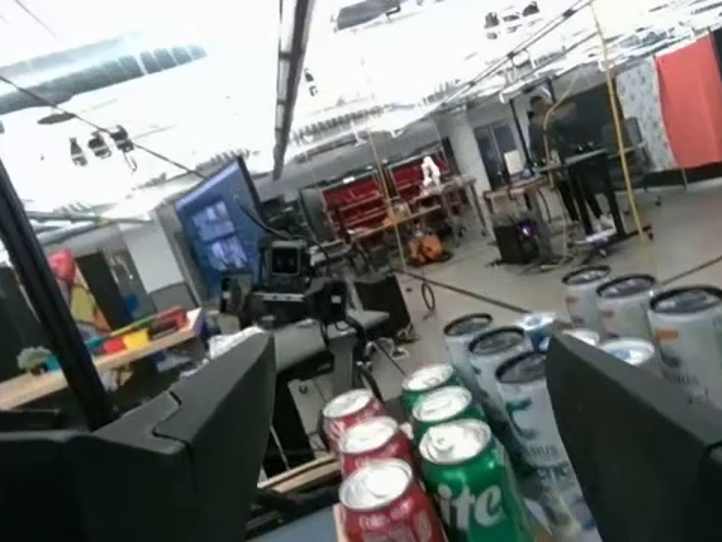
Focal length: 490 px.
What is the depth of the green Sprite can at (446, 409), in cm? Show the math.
Physical size ≈ 5.5 cm
Opposite edges: (412, 420), (473, 401)
Size in the image = sqrt((473 - 412)^2 + (420 - 401)^2) = 64 px
Depth = focal length * physical size / size in the image = 490 * 5.5 / 64 = 42.1 cm
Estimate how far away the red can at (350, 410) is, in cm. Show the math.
Physical size ≈ 6.0 cm
Opposite edges: (325, 431), (371, 395)
Size in the image = sqrt((371 - 325)^2 + (431 - 395)^2) = 58 px
Depth = focal length * physical size / size in the image = 490 * 6.0 / 58 = 50.7 cm
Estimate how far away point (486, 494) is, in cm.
33.8
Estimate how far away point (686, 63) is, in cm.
485.5
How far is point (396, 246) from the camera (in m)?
5.875
